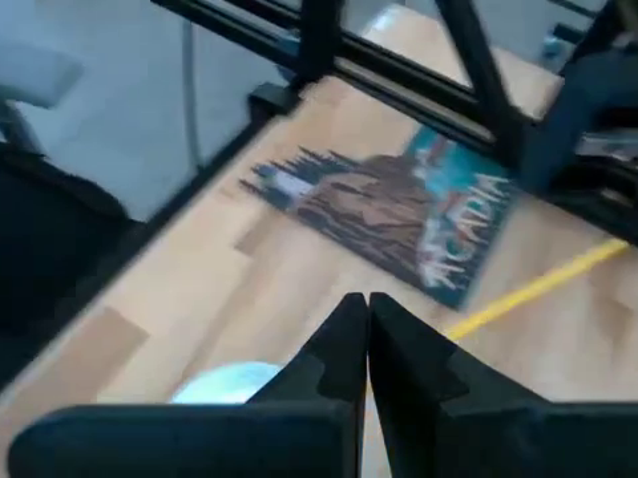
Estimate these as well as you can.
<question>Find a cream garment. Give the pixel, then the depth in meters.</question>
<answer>No cream garment in this image</answer>
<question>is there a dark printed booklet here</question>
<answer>Yes</answer>
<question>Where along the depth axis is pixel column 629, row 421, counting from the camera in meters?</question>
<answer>0.033</answer>
